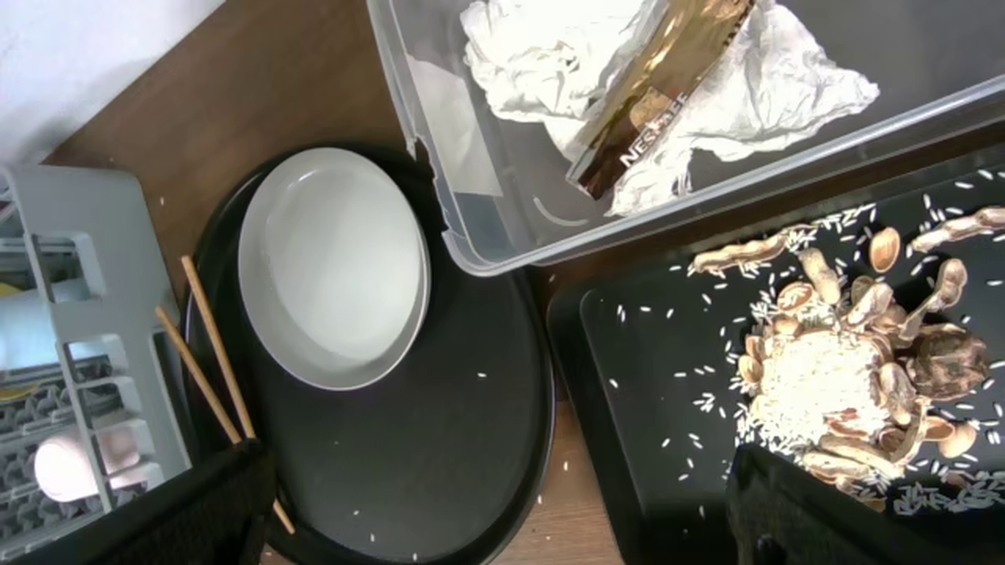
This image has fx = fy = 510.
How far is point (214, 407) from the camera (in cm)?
45.5
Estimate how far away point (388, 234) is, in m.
0.387
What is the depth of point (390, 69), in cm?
26.0
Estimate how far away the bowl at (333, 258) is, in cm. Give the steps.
Physical size ~ 18.8 cm
Edges: (334, 148), (334, 390)
Size in pixels = 390 - 148 = 242 px
Depth = focal length * physical size / size in pixels = 510 * 18.8 / 242 = 39.6 cm
